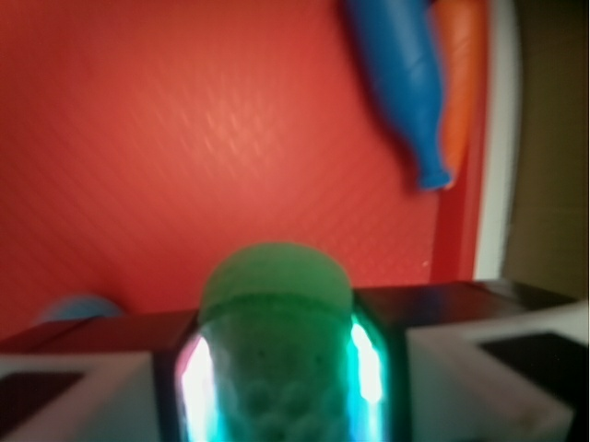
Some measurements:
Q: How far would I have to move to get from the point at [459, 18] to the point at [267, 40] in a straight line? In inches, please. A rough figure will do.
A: 4 inches.
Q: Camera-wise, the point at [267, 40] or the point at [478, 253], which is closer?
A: The point at [267, 40].
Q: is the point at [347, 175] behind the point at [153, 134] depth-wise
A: Yes.
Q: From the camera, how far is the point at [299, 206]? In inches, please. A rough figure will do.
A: 6 inches.
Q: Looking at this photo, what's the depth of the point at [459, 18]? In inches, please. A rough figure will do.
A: 5 inches.
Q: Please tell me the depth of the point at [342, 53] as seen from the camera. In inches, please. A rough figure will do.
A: 6 inches.
